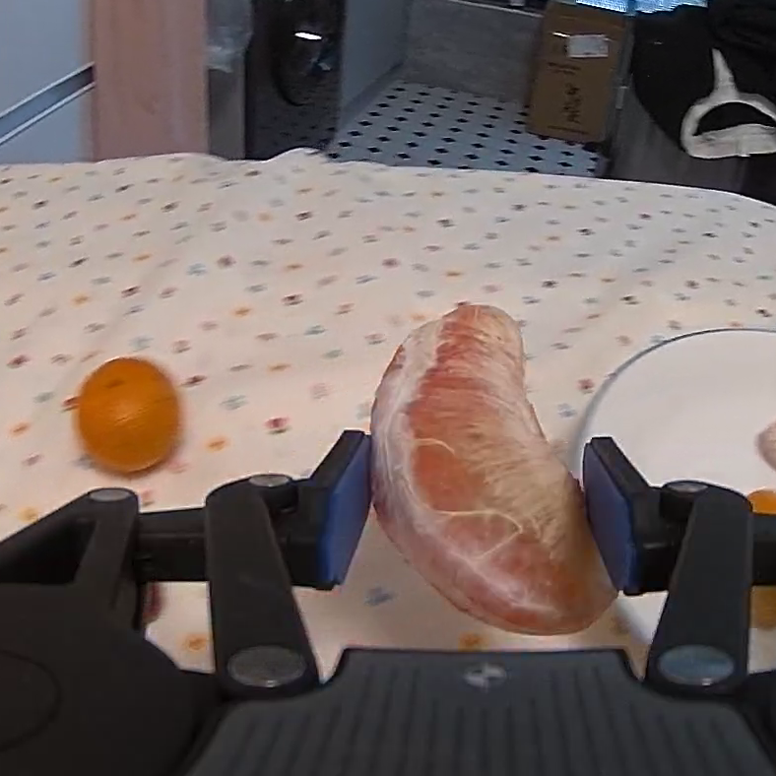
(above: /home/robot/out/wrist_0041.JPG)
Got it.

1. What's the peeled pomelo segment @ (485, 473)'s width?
38 millimetres
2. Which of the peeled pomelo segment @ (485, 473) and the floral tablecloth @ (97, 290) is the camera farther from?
the floral tablecloth
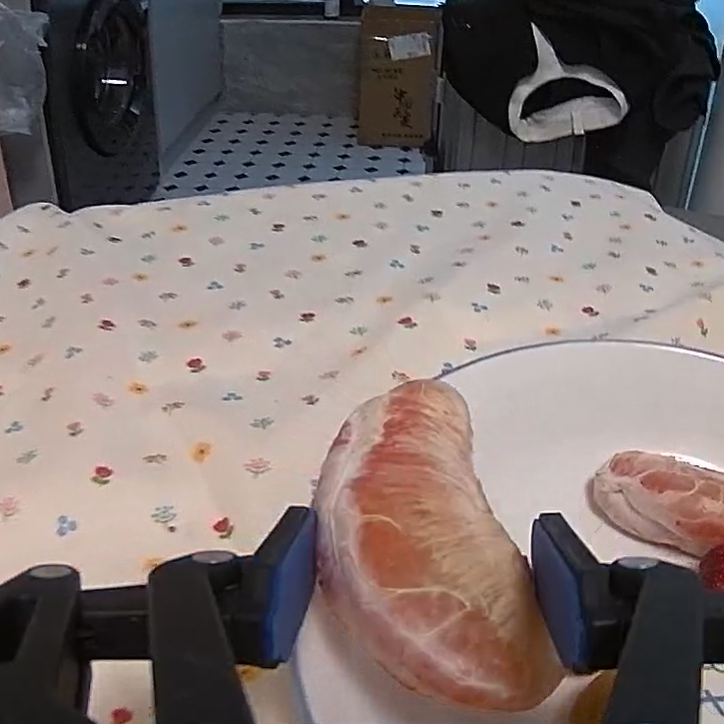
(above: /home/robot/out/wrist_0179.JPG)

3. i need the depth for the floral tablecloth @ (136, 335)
299 millimetres
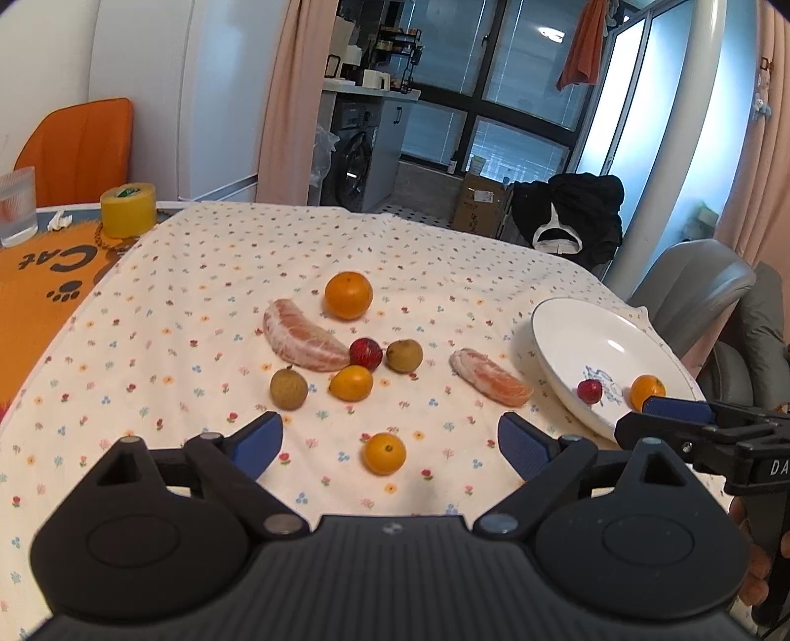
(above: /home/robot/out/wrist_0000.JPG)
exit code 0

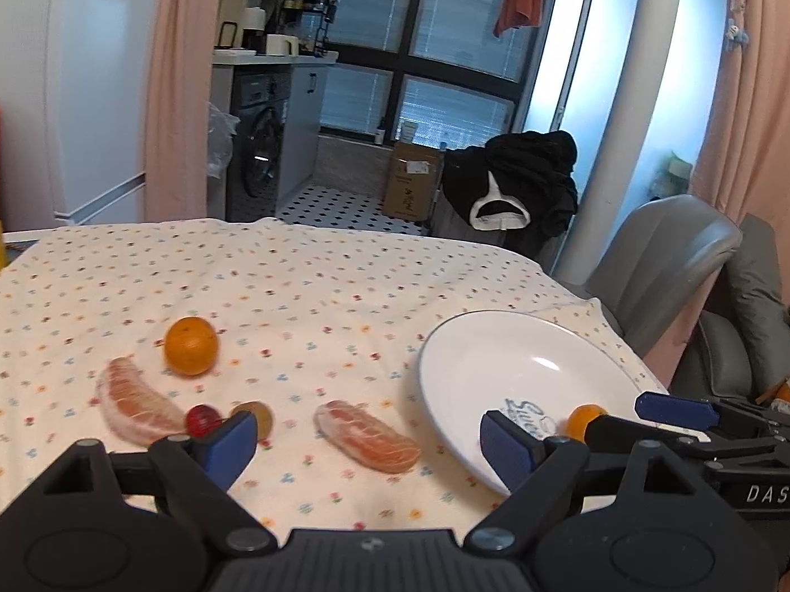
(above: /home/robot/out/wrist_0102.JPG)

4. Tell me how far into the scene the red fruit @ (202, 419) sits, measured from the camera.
236 millimetres
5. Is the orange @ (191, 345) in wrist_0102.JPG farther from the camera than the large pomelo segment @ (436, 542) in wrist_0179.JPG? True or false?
true
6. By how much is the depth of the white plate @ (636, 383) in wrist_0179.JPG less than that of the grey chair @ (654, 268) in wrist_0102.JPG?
725 millimetres
